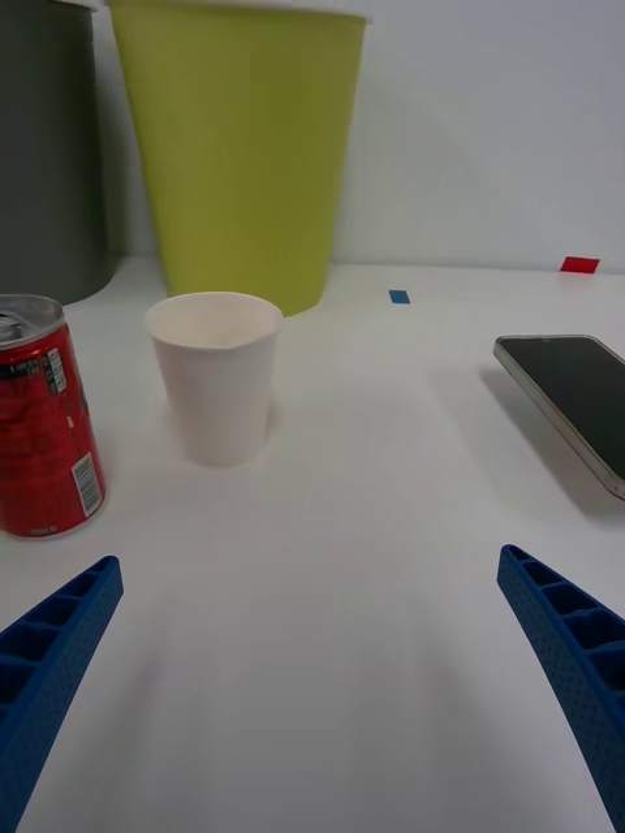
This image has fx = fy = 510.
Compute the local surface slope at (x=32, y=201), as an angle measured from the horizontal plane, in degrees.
84

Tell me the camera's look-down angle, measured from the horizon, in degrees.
35

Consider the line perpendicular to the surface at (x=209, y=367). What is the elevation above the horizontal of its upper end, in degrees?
11

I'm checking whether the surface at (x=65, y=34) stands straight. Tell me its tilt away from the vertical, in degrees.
12

